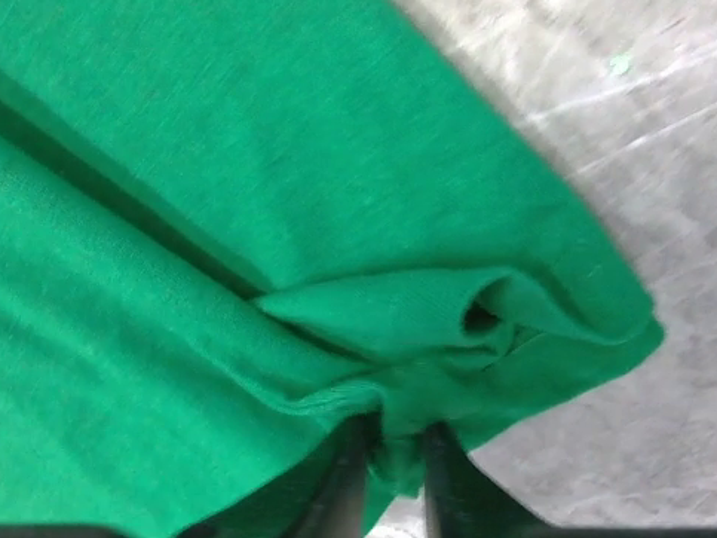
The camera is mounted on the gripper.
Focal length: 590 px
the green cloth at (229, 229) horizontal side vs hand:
left
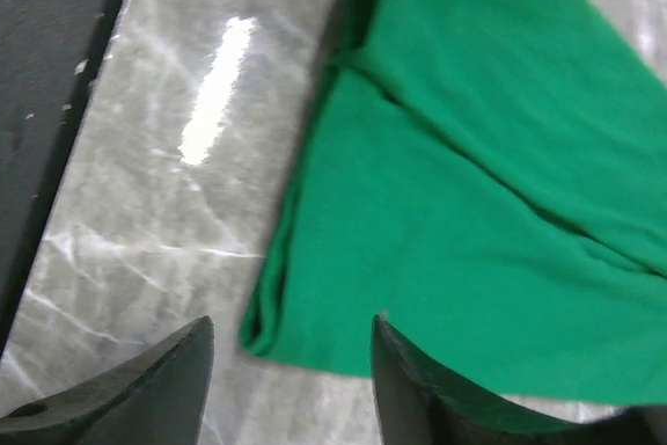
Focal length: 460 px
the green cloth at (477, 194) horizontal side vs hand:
right
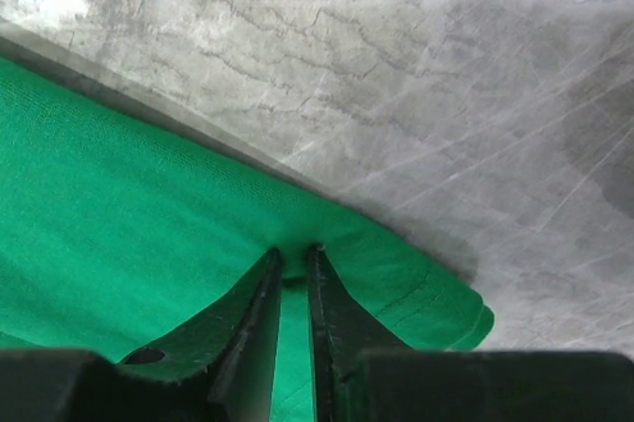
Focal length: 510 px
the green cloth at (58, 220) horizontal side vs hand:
left
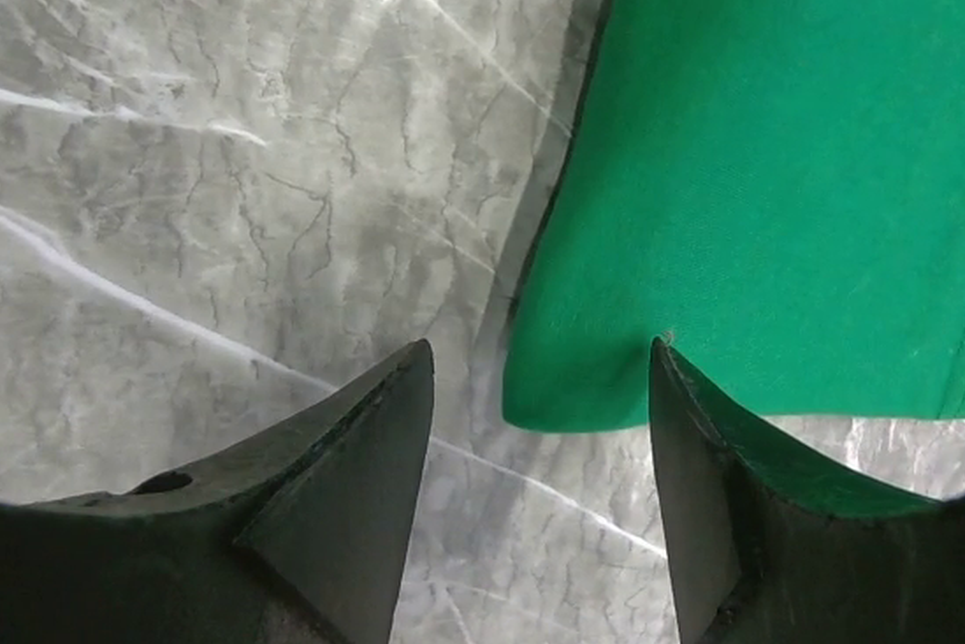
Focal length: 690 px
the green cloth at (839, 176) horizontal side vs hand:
right
